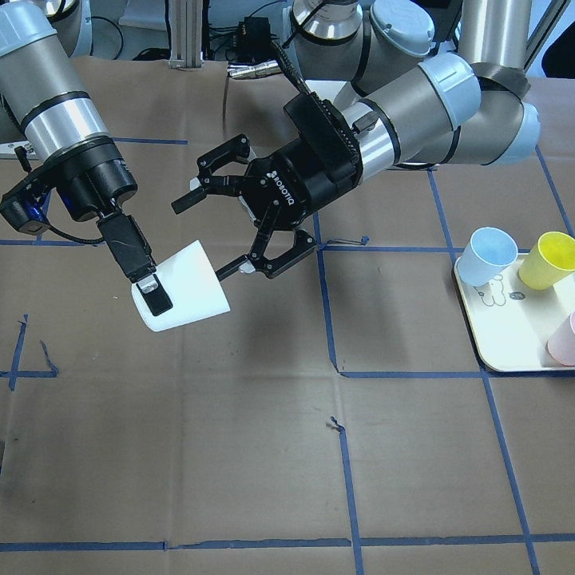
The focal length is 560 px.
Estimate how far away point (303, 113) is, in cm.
50.3
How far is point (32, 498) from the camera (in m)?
0.752
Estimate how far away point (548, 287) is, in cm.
95.1
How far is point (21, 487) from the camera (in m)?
0.763
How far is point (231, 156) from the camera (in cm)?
57.6
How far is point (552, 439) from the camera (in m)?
0.831
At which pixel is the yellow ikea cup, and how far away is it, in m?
(554, 255), 0.944 m
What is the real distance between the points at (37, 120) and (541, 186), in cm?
97.0
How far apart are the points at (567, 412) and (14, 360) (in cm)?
85.4
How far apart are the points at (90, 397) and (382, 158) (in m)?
0.536
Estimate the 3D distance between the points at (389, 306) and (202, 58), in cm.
65.5
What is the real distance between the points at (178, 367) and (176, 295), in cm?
32.6
